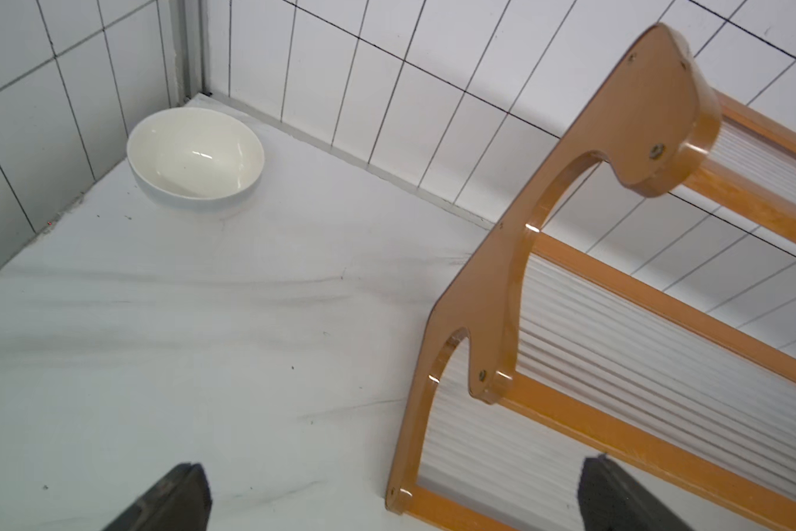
Q: How far away from the fingertips is the white bowl at x=196, y=154, in centimeters?
A: Approximately 43.7 centimetres.
